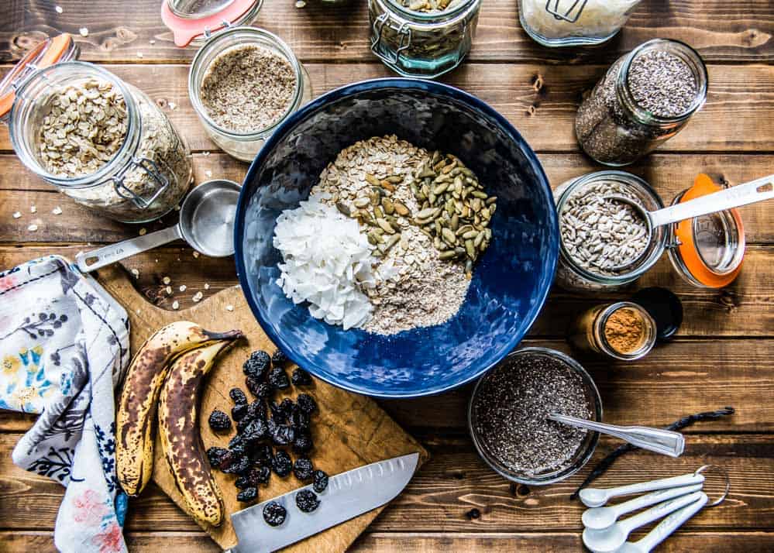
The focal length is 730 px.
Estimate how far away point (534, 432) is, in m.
0.718
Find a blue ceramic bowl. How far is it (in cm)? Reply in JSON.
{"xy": [493, 273], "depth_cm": 68.0}
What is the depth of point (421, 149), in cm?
68.6
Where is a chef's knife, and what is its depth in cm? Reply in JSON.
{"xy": [330, 509], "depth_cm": 71.3}
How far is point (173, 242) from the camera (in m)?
0.735
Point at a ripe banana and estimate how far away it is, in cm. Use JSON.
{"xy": [188, 433], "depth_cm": 70.5}
